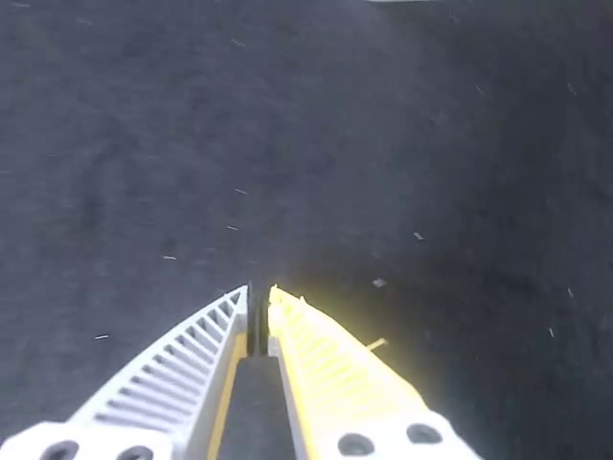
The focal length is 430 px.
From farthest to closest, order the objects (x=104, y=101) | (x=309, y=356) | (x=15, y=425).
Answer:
(x=104, y=101), (x=15, y=425), (x=309, y=356)

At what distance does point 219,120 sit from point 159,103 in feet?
0.085

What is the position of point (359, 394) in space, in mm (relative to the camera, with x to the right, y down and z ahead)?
(12, 33, 84)

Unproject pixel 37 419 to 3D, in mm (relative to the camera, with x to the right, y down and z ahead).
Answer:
(-91, 69, 153)

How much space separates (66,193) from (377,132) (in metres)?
0.125

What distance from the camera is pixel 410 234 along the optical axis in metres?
0.166

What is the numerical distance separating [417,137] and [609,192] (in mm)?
76

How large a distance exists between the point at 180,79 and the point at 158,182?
46 millimetres

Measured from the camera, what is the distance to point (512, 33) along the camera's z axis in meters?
0.185

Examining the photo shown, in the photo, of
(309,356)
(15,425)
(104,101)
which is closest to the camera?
(309,356)

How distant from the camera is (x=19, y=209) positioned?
170 millimetres

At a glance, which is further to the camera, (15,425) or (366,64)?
(366,64)

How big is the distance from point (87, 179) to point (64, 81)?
4.5 centimetres

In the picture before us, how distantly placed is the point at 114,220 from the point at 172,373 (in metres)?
0.097

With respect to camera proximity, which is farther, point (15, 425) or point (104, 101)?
point (104, 101)

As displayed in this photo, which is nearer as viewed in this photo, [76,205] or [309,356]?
[309,356]

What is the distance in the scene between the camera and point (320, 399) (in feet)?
0.273

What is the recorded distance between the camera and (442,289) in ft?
0.529

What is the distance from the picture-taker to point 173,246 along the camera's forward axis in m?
0.166

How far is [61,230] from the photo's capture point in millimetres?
168

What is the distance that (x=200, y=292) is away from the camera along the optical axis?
0.533 feet

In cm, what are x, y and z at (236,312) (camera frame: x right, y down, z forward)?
(-1.5, 2.3, 11.1)

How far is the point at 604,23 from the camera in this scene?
0.185 metres
